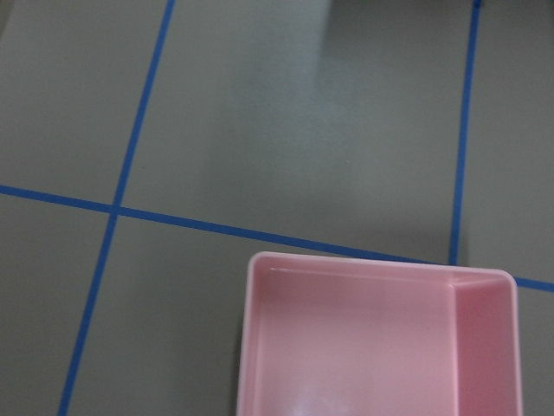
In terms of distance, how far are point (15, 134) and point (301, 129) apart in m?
0.356

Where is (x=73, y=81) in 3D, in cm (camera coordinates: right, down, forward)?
(-26.1, -15.9, 51.0)

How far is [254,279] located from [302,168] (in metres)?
0.168

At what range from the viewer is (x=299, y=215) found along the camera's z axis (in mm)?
481

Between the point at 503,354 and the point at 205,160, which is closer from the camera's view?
the point at 503,354

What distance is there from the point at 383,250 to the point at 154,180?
0.287m

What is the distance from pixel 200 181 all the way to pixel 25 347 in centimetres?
27.0

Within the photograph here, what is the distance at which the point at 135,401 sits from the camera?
438 millimetres

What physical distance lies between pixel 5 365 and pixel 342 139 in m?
0.467

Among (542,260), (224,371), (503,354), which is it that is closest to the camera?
(503,354)

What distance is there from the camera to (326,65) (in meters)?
0.520

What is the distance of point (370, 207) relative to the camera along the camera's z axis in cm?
48.5

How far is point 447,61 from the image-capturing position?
52.4 cm

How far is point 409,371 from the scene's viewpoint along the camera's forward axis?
1.464ft

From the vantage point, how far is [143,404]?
1.436 ft

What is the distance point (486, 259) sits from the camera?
1.556 feet

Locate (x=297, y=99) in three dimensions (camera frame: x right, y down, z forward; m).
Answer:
(0.025, -0.137, 0.510)

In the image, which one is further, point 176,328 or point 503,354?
point 176,328

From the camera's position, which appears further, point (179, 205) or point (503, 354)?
point (179, 205)

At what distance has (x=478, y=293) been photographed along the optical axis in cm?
42.2

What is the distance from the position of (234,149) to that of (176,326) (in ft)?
0.720

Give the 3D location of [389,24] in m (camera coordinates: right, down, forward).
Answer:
(0.149, -0.242, 0.533)

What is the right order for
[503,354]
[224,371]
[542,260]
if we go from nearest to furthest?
[503,354] < [224,371] < [542,260]
